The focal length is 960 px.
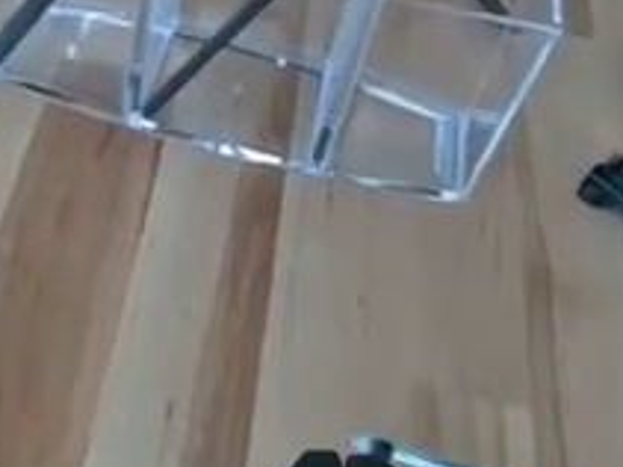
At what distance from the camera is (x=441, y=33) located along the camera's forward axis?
1.395 feet

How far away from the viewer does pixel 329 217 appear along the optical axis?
13.28 inches

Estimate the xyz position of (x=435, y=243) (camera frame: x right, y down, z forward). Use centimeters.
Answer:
(4.3, 0.4, 34.1)

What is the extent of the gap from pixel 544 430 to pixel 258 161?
135 mm

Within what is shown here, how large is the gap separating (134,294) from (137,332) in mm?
14

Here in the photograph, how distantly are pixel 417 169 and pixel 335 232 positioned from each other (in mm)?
50

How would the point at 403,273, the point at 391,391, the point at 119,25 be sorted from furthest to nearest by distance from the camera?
the point at 119,25, the point at 403,273, the point at 391,391

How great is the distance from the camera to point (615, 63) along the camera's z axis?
444 millimetres

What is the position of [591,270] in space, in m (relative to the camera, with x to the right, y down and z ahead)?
(0.101, 0.014, 0.351)

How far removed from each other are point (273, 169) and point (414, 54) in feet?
0.331

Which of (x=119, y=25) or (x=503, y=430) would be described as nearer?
(x=503, y=430)

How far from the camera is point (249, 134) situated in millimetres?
355

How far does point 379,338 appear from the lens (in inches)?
12.04

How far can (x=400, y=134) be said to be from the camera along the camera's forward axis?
0.375 metres

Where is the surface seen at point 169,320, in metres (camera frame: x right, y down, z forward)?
(-0.044, 0.027, 0.291)

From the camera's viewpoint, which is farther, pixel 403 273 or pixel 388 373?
pixel 403 273

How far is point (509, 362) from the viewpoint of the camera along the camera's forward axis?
0.313 metres

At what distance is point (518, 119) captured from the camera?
0.399m

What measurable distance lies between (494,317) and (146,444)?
0.420ft

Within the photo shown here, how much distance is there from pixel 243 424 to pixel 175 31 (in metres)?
0.177

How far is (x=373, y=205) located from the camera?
346 mm

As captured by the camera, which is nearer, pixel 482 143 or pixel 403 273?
pixel 403 273

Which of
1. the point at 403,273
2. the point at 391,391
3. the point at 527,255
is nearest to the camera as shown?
the point at 391,391
